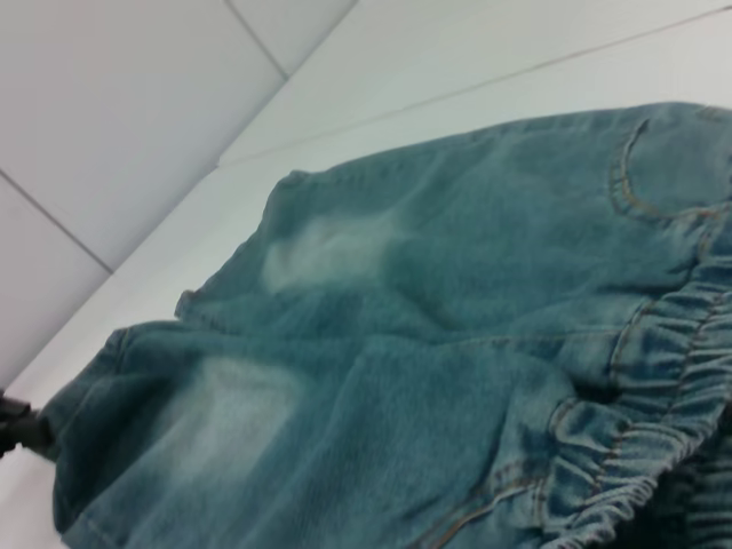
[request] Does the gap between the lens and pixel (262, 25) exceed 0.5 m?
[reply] yes
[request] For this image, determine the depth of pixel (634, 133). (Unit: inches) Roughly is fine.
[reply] 14 in
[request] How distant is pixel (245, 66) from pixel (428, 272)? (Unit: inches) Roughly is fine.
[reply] 29 in
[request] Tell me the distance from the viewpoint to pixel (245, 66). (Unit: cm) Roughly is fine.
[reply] 101 cm
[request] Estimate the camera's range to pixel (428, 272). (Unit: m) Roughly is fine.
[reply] 0.38 m
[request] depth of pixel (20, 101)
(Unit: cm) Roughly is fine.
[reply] 84 cm
